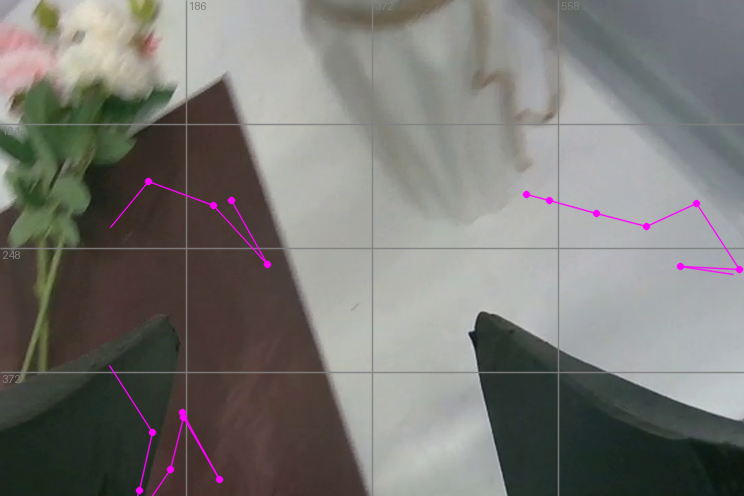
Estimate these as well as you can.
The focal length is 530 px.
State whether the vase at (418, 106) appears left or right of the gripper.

Right.

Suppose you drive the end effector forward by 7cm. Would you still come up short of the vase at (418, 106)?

Yes.

